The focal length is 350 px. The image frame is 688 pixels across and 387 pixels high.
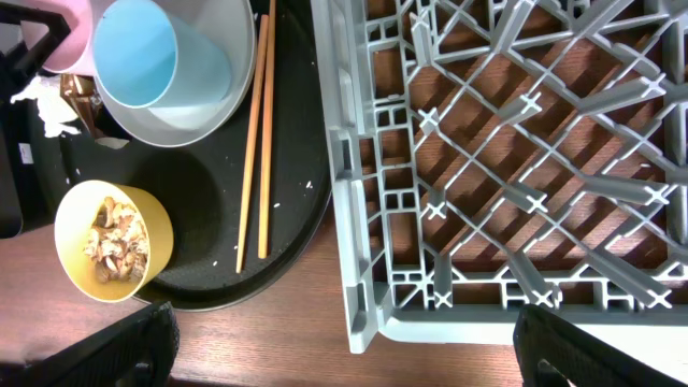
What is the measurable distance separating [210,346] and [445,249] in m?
0.269

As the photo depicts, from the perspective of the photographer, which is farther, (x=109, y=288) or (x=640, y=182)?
(x=109, y=288)

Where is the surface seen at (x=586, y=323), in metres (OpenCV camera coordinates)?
(0.169, 0.090, 0.237)

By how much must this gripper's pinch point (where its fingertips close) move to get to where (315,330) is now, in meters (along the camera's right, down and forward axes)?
(-0.024, 0.098, 0.240)

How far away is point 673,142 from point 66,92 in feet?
1.693

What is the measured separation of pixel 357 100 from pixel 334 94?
4.1cm

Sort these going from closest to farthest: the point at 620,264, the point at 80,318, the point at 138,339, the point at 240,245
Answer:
the point at 138,339 → the point at 620,264 → the point at 240,245 → the point at 80,318

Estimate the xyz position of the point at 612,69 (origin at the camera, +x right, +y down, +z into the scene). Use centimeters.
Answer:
(18.7, -8.5, 23.8)

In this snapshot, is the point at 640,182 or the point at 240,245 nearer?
the point at 640,182

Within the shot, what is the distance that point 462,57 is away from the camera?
26.0 cm

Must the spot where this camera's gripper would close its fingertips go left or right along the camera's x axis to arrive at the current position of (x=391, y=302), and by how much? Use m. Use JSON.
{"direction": "right", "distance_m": 0.042}

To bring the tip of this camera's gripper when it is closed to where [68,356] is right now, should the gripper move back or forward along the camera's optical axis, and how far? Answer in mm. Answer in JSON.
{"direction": "back", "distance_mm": 31}

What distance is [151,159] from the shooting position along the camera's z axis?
36.4cm

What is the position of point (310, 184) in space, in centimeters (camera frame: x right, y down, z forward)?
(-2.8, -0.7, 31.7)

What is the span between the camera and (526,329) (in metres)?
0.090

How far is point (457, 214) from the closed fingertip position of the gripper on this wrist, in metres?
0.201

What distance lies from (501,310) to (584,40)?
202mm

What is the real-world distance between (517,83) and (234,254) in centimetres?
29.1

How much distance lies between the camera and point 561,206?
0.251 metres

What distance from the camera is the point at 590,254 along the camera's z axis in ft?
0.797

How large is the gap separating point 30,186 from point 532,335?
496 millimetres

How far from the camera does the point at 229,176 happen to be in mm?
341

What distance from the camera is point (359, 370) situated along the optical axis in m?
0.326

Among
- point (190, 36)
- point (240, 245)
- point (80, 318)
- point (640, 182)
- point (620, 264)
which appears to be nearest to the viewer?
point (640, 182)

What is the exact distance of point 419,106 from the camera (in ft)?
0.909

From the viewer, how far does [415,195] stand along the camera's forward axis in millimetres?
280
